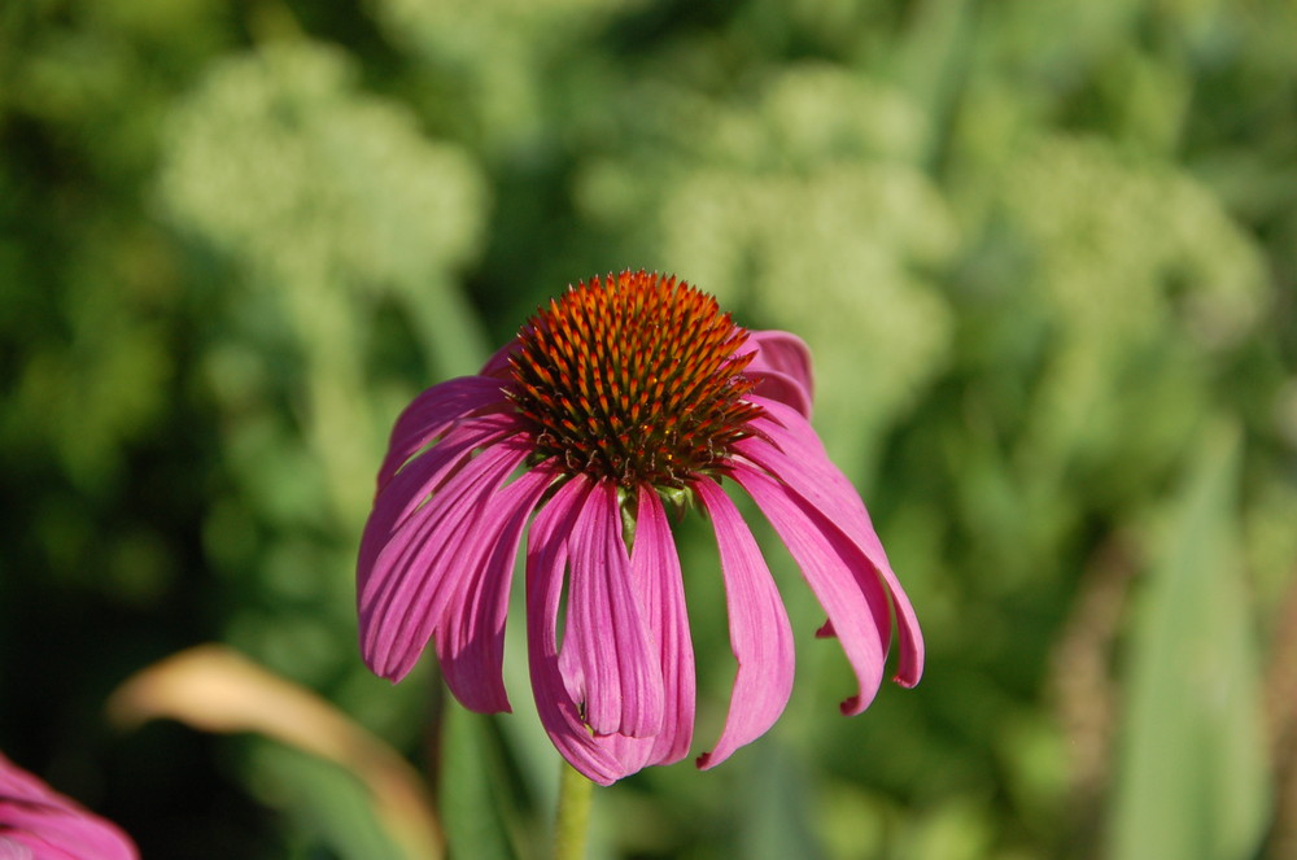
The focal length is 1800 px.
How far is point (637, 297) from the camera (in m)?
0.275
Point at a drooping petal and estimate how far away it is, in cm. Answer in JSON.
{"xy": [545, 636], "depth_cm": 22.1}
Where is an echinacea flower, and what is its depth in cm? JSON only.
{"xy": [610, 532], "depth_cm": 23.1}
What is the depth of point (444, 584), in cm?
22.8
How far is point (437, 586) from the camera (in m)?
0.228
